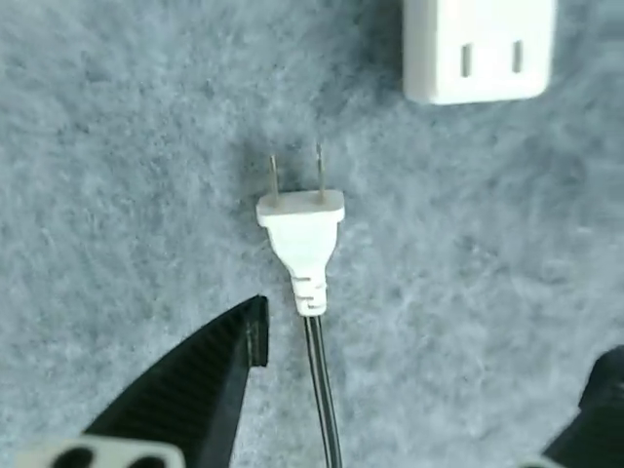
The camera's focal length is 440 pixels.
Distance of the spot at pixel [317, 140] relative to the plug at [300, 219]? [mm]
~26 mm
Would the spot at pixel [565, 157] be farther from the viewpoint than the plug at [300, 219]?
Yes
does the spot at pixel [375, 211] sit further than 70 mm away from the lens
Yes
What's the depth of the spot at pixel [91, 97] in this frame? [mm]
124 mm.
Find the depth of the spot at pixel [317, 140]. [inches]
Somewhere near 5.5 in.
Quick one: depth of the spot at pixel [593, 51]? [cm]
Close to 14.2 cm.
